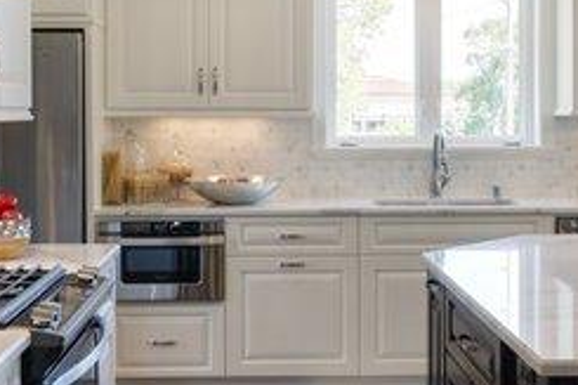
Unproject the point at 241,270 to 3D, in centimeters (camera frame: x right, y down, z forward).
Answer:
(-22, 36, 443)

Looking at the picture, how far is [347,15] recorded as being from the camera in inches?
198

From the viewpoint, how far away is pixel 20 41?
10.1 feet

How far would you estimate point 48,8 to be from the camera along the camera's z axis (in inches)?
165

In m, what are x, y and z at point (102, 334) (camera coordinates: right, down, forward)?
(-0.52, 0.39, 2.67)

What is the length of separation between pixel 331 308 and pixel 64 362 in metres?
2.42

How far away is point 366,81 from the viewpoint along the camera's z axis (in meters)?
5.08

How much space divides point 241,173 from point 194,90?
58 centimetres

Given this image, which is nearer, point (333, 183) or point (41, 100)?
point (41, 100)

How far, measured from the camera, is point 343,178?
16.5ft

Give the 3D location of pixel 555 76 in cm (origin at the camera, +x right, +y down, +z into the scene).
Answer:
(144, -63, 503)

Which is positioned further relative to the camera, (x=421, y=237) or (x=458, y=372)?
(x=421, y=237)

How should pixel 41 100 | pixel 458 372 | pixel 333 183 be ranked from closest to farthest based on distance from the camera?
pixel 458 372 → pixel 41 100 → pixel 333 183

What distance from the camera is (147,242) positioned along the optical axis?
436 cm

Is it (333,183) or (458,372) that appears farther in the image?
(333,183)

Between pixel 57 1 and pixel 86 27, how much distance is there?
0.17 meters

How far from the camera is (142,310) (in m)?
4.42

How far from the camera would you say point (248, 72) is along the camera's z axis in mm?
4618

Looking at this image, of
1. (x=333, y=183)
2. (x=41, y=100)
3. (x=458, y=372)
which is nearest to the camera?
(x=458, y=372)

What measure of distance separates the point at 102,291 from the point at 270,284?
6.09 feet

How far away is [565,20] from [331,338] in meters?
2.06

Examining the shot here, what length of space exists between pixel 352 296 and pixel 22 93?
1983mm

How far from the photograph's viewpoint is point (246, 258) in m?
4.43
